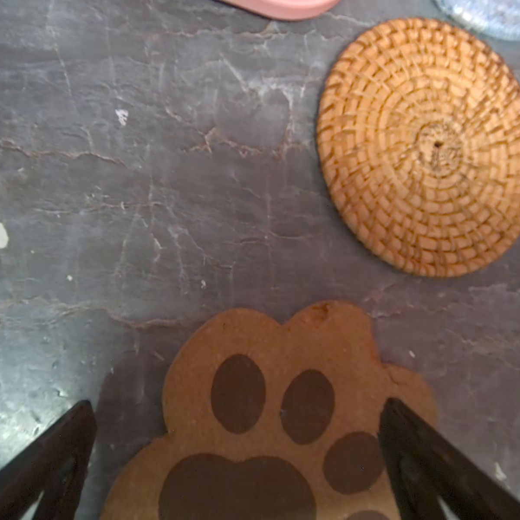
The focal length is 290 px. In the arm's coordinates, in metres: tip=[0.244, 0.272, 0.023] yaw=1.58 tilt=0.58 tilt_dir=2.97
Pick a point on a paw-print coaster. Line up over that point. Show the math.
Paw-print coaster: at (264, 427)
Spot straight below the gripper: (227, 406)
Offset right in the image ≈ 0.013 m
Offset up in the image ≈ -0.008 m
Image right, in the arm's axes = (cos(yaw), sin(yaw)) = (cos(1.58), sin(1.58)) = (-0.009, 1.000)
Image up, in the arm's axes = (-sin(yaw), cos(yaw)) = (-1.000, -0.009)
Move = offset right * image right + offset up * image up = 0.013 * (-0.009, 1.000) + (-0.008) * (-1.000, -0.009) = (0.008, 0.013) m
Target = tip + move = (0.244, 0.272) + (0.008, 0.013) = (0.252, 0.285) m
Distance to move = sqrt(0.008^2 + 0.013^2) = 0.015 m
Lined up already (within 0.02 m)? 0.015 < 0.02, so yes
